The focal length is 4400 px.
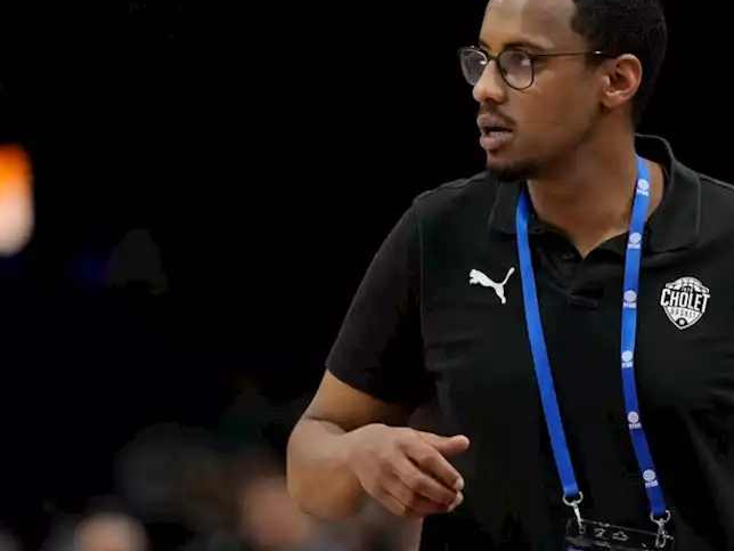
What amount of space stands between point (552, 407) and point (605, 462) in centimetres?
10

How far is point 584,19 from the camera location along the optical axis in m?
5.67

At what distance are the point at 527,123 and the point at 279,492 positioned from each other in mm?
11389

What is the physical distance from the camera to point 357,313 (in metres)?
6.00

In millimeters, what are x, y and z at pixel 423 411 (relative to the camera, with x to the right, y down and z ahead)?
(148, 357, 11567)

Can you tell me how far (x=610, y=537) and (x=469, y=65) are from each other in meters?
0.66

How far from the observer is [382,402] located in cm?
600

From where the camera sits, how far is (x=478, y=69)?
572 cm

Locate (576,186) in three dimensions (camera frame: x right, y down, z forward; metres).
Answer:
(0.27, -0.12, 5.77)

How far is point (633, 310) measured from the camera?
5.61 m

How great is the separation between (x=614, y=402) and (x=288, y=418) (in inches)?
655

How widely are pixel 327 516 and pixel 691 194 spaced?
66 centimetres

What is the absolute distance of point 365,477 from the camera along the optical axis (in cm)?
541

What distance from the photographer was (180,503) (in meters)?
21.3

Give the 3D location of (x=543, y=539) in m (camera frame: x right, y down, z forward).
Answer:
(0.22, 0.33, 5.58)

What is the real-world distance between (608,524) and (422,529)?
0.40 m

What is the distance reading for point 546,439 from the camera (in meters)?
5.59

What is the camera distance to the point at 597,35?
5.69 metres
